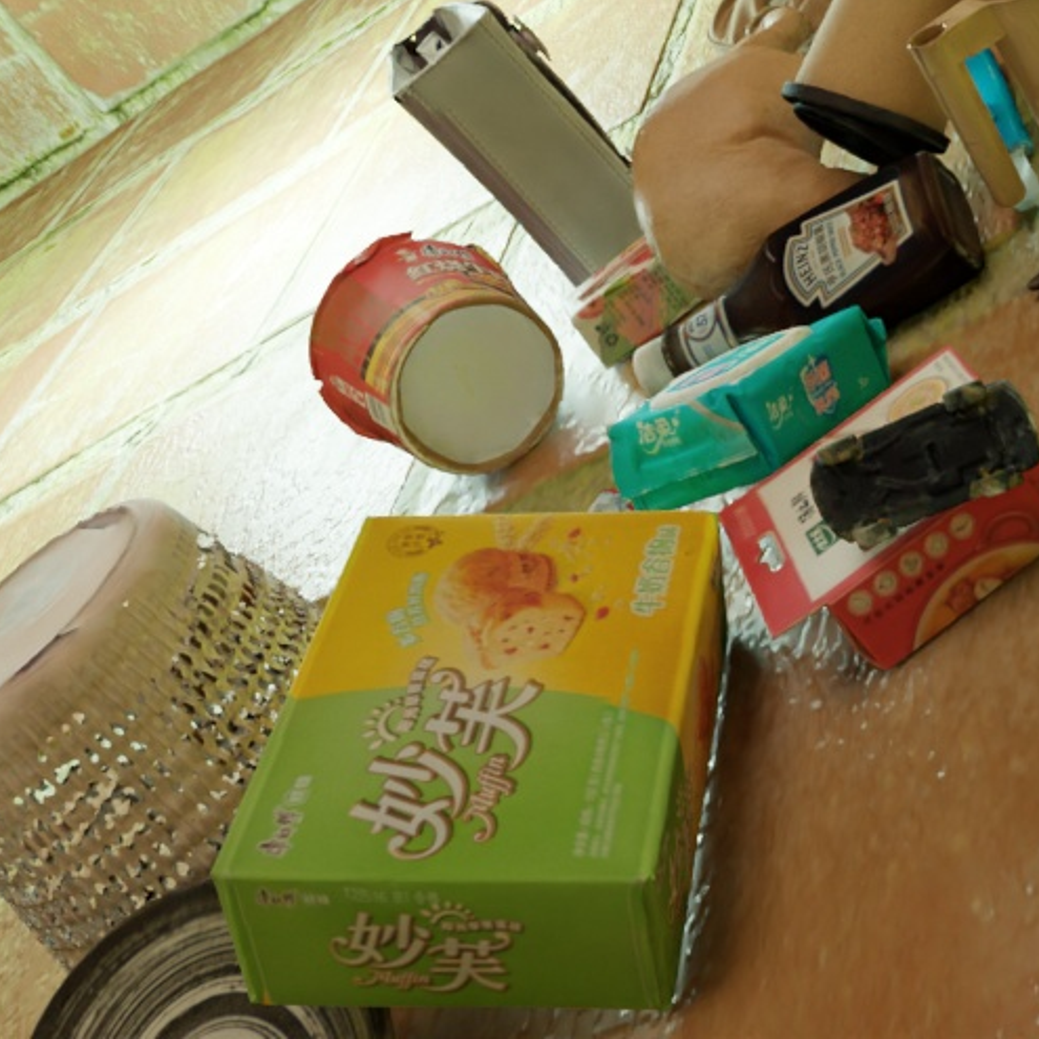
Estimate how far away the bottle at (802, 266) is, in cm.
99.6
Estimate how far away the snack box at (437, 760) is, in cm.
74.9
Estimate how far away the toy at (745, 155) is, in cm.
111.0
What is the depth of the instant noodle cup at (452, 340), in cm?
114.6
